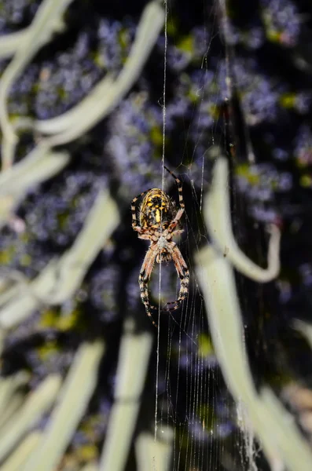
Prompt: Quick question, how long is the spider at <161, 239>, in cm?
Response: 3.8 cm

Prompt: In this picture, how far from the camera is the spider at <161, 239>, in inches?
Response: 6.5 in

